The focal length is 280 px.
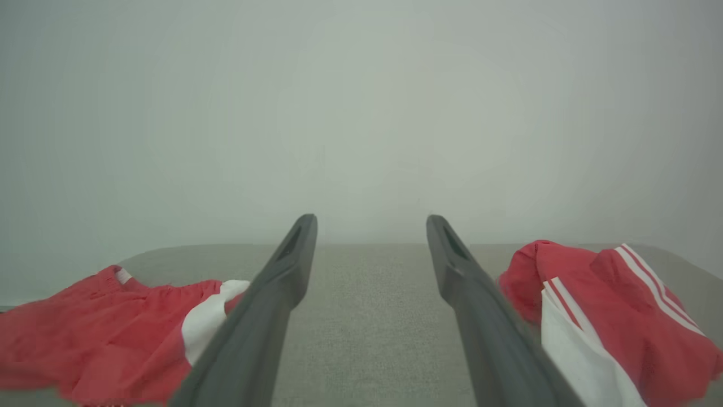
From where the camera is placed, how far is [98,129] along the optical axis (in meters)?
0.52

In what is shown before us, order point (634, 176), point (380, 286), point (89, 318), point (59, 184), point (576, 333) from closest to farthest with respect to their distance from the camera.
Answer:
point (576, 333) → point (89, 318) → point (380, 286) → point (59, 184) → point (634, 176)

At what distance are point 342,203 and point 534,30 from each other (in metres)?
0.54

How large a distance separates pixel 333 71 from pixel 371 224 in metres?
0.33

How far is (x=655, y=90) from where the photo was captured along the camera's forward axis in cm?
61.0

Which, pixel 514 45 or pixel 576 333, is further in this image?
pixel 514 45

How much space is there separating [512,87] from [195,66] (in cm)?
64.0

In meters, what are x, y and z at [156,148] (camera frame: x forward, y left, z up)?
(0.541, 0.418, 0.133)

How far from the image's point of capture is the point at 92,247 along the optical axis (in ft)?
1.96

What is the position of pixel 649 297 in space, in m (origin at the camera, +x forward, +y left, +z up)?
(0.208, -0.234, -0.068)

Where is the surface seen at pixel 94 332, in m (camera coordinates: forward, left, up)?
(0.232, 0.243, -0.108)

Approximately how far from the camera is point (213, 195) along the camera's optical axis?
1.920 feet

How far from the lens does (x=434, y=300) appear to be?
1.110 ft

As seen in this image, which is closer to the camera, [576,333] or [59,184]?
[576,333]

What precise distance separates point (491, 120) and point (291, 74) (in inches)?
17.04

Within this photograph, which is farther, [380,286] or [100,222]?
[100,222]

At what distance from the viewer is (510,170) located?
0.64 meters

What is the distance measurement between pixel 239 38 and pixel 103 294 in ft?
1.53

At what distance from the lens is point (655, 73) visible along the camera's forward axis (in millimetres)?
596

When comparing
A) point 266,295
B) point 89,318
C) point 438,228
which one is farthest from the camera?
point 89,318

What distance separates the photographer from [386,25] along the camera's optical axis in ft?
1.68

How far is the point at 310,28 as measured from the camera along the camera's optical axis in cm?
50.1

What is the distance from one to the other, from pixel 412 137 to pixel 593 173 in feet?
1.59
